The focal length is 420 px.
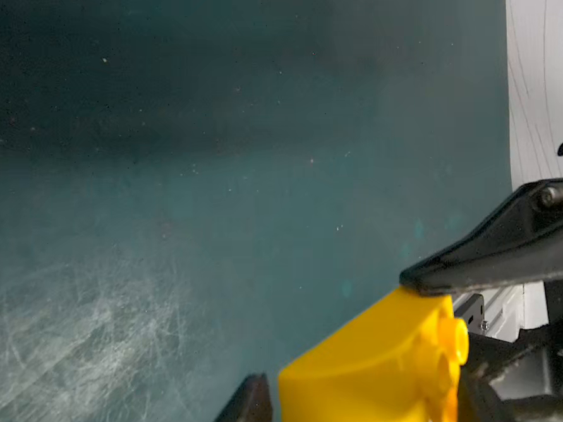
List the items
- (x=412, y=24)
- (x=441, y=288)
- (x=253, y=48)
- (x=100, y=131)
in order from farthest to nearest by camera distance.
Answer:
(x=412, y=24) > (x=253, y=48) > (x=100, y=131) > (x=441, y=288)

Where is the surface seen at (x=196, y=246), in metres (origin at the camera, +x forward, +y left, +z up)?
(0.218, 0.038, -0.015)

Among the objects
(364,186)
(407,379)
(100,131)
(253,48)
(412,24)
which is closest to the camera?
(407,379)

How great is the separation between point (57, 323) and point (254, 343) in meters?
0.10

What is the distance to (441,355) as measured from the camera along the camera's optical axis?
0.318 feet

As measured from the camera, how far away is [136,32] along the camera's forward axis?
18.8 cm

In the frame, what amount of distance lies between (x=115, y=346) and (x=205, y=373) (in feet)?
0.16

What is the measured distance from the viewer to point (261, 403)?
0.312 feet

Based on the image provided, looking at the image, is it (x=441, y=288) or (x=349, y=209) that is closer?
(x=441, y=288)

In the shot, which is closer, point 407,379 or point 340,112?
point 407,379

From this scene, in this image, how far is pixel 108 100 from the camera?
0.18 meters

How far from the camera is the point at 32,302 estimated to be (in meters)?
0.18

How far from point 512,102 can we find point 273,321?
0.51 m

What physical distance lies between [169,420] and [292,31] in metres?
0.20

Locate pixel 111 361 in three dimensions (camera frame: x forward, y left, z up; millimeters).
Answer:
(197, 66, -56)

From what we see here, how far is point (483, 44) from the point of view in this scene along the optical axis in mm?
461

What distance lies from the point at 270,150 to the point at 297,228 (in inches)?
1.93

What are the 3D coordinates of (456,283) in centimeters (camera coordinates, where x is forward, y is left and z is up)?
(11.5, -4.9, -1.9)

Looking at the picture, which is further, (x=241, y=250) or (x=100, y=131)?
(x=241, y=250)

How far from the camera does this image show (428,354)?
3.74 inches

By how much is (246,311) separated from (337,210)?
87 mm

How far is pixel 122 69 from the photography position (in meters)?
0.19

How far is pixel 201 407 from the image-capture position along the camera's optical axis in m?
0.23
